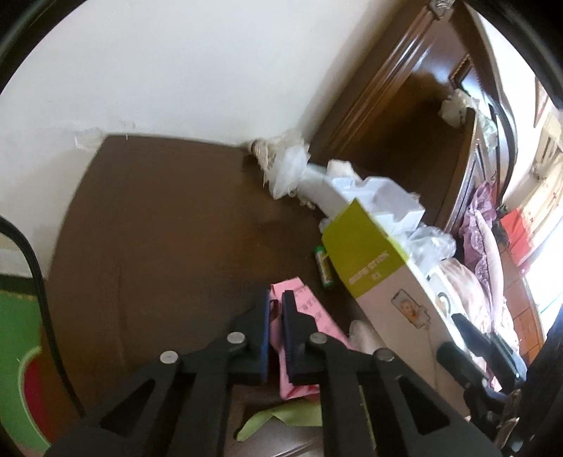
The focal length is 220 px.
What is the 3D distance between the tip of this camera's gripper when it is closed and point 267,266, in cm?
4.8

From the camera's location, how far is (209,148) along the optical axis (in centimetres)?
25.3

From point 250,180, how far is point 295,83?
0.145m

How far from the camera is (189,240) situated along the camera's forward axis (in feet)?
0.522

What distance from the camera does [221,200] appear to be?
0.202 metres

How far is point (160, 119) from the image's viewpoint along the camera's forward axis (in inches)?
8.30

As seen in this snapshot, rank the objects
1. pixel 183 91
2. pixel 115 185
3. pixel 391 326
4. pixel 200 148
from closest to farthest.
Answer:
1. pixel 391 326
2. pixel 115 185
3. pixel 183 91
4. pixel 200 148

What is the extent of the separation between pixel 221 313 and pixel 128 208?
0.114 metres

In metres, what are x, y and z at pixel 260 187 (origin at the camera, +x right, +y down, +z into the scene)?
(-0.014, -0.060, 0.241)

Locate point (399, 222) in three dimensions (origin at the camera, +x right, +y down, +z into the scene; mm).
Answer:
(126, -17, 188)

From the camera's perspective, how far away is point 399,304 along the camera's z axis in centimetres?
12.4

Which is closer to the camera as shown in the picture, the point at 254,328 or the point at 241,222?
the point at 254,328

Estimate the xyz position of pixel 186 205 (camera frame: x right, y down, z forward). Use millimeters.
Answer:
(-77, -31, 179)

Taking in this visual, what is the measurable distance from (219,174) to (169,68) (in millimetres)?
147

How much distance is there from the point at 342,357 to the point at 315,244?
0.157 meters

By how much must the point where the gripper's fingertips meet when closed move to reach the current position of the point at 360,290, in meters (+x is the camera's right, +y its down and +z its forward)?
(0.065, 0.003, 0.017)

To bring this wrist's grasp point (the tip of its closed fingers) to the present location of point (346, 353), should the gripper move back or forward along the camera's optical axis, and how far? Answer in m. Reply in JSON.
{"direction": "back", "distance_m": 0.061}

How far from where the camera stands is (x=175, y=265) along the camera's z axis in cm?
14.1

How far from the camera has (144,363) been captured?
0.092 metres

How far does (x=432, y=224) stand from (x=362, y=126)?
0.196 m

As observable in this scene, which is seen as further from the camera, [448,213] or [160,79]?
[448,213]

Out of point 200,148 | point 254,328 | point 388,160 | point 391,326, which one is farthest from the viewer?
point 388,160

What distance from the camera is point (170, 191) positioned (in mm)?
181

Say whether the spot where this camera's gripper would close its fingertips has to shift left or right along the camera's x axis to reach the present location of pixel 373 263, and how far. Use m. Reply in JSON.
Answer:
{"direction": "right", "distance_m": 0.070}

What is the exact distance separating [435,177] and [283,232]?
29.1cm

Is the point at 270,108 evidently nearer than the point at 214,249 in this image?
No

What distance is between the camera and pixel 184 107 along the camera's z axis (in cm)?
21.0
